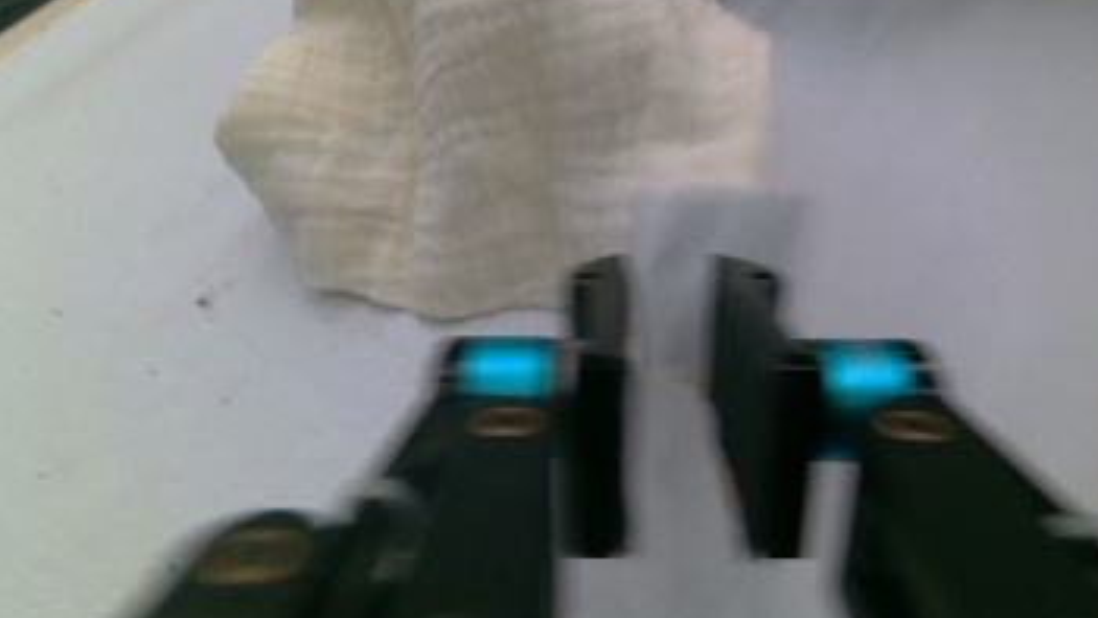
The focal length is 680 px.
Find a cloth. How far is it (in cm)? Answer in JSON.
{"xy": [516, 73], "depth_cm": 18.6}
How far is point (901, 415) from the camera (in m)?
0.073
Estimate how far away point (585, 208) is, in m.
0.191
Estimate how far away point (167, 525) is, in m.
0.183
